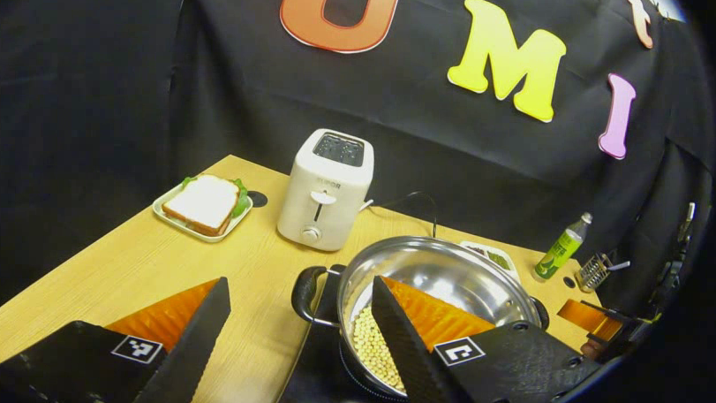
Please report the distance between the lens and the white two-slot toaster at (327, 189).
The white two-slot toaster at (327, 189) sits about 39.2 cm away.
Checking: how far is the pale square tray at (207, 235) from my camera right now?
It's roughly 37.2 cm from the lens.
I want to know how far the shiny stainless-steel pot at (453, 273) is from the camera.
Around 35.7 cm.
